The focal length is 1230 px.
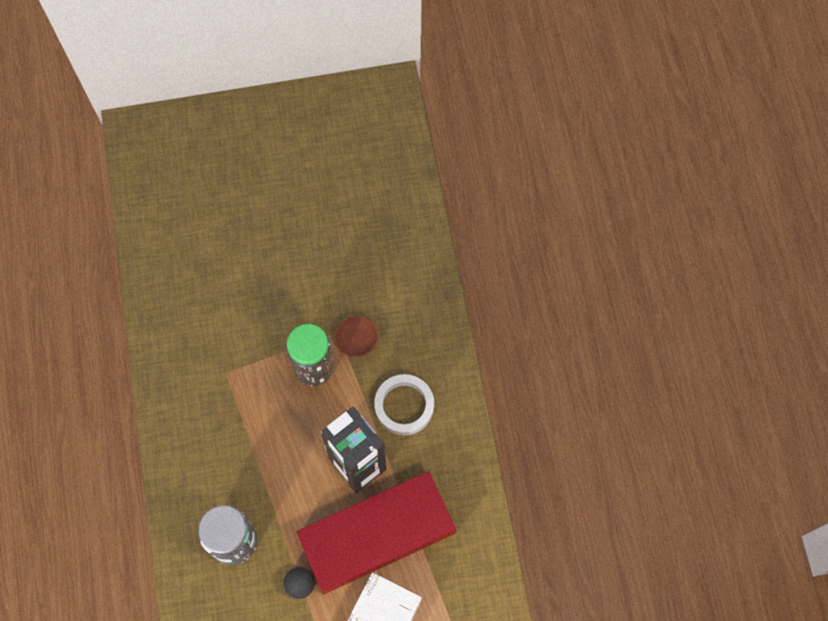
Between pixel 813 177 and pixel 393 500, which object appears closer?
pixel 393 500

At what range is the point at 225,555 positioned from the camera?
1.958m

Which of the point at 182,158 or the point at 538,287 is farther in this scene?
the point at 538,287

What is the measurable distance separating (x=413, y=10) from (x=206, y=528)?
981mm

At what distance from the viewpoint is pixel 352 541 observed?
2.025 meters

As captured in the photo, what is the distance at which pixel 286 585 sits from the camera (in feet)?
6.597

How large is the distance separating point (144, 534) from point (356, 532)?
1112 mm

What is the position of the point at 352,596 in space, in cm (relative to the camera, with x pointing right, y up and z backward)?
(-10.2, -47.7, -204.8)

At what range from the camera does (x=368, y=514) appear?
2.040 metres

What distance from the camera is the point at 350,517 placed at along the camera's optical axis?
2038mm

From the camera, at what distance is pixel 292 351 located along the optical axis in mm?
2036

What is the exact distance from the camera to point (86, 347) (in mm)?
3128

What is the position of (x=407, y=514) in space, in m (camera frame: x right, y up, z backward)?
(-0.011, -0.339, -2.040)

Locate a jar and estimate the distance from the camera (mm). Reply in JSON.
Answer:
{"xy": [310, 355], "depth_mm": 2034}

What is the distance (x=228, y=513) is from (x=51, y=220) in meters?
1.545

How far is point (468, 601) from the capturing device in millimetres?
2046

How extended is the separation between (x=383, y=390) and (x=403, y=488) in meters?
0.183

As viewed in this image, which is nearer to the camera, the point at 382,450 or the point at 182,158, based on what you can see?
the point at 382,450
